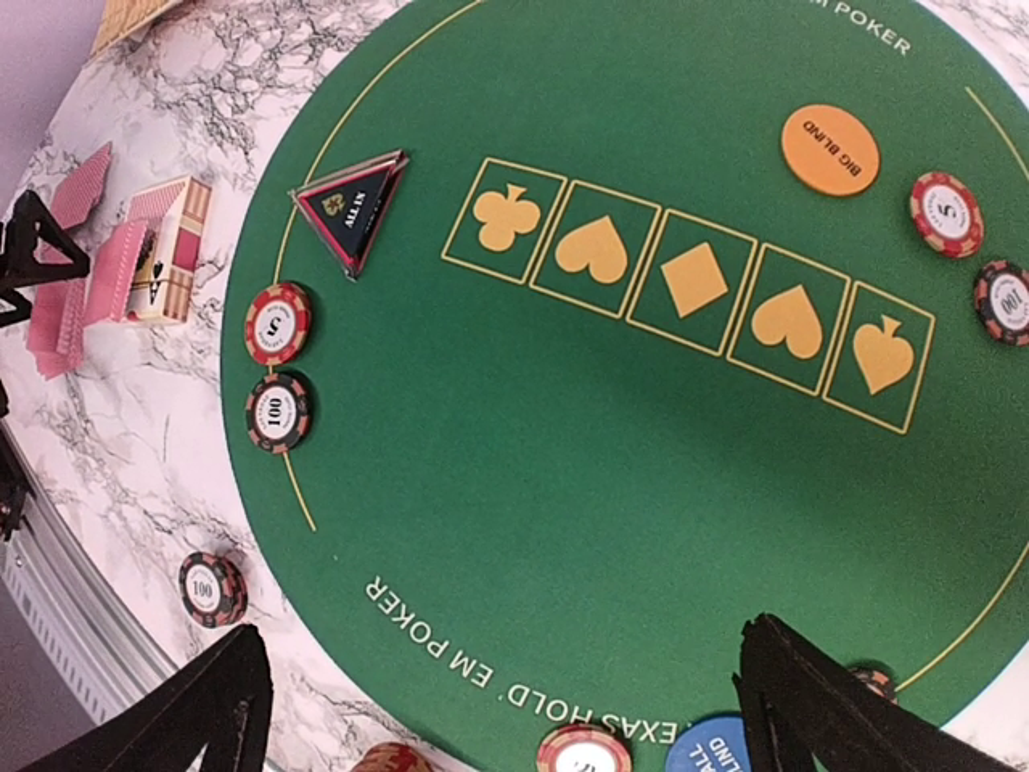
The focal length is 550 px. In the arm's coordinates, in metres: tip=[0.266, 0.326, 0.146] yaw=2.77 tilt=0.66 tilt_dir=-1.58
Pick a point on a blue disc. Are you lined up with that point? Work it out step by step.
Blue disc: pixel (713, 747)
Where the gripper would land if it went straight down: (588, 553)
Offset right in the picture ~ 0.056 m
Offset up in the picture ~ -0.090 m
Picture right, in the arm's axes = (cos(yaw), sin(yaw)) = (cos(2.77), sin(2.77)) = (-0.932, 0.363)
Picture up, in the arm's axes = (-sin(yaw), cos(yaw)) = (-0.363, -0.932)
Move = offset right * picture right + offset up * picture up = 0.056 * (-0.932, 0.363) + (-0.090) * (-0.363, -0.932) = (-0.020, 0.104) m
Target = tip + move = (0.266, 0.326) + (-0.020, 0.104) = (0.246, 0.430) m
Distance to move = sqrt((-0.020)**2 + 0.104**2) = 0.106 m
Lined up (within 0.02 m)? 0.106 >= 0.02, so no
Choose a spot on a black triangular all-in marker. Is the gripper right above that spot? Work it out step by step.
Black triangular all-in marker: pixel (344, 205)
Where the gripper would land if it went straight down: (588, 553)
Offset right in the picture ~ -0.116 m
Offset up in the picture ~ 0.168 m
Picture right, in the arm's axes = (cos(yaw), sin(yaw)) = (cos(2.77), sin(2.77)) = (-0.932, 0.363)
Picture up, in the arm's axes = (-sin(yaw), cos(yaw)) = (-0.363, -0.932)
Move = offset right * picture right + offset up * picture up = -0.116 * (-0.932, 0.363) + 0.168 * (-0.363, -0.932) = (0.047, -0.199) m
Target = tip + move = (0.266, 0.326) + (0.047, -0.199) = (0.313, 0.127) m
Distance to move = sqrt(0.047**2 + (-0.199)**2) = 0.204 m
Lined up (within 0.02 m)? 0.204 >= 0.02, so no
